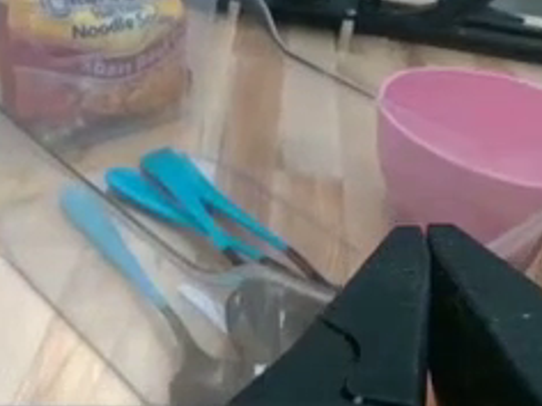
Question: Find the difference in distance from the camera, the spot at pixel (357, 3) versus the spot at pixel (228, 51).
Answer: 10.3 cm.

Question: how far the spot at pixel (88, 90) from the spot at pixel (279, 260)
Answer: 15.8 cm.

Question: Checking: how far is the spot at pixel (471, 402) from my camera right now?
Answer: 7.9 cm.

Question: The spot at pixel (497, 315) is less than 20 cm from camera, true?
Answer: Yes.

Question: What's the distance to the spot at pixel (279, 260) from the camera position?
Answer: 39.2 cm.

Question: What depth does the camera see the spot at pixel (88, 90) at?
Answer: 44.9 cm.

